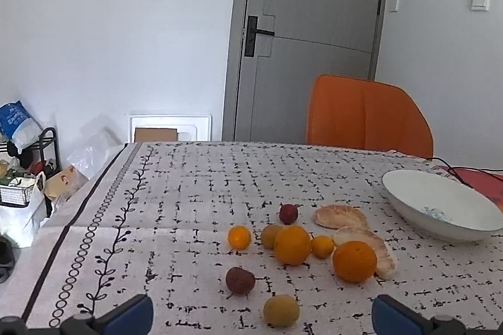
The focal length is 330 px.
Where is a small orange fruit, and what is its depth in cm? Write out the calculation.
Position in the image: (353, 259)
Opposite edges: (354, 241), (354, 282)
Size in pixels = 282 - 241 = 41 px
True size ~ 4.0 cm
Distance = focal length * true size / size in pixels = 330 * 4.0 / 41 = 32.2 cm
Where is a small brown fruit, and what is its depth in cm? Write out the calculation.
Position in the image: (239, 279)
Opposite edges: (226, 276), (254, 287)
Size in pixels = sqrt((254 - 226)**2 + (287 - 276)**2) = 30 px
True size ~ 2.6 cm
Distance = focal length * true size / size in pixels = 330 * 2.6 / 30 = 28.6 cm
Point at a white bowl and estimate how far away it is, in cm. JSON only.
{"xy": [438, 204], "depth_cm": 50.1}
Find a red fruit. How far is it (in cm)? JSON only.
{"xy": [288, 211], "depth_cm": 40.2}
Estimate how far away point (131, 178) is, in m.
0.48
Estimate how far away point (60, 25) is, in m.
1.40
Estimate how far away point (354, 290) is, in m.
0.30
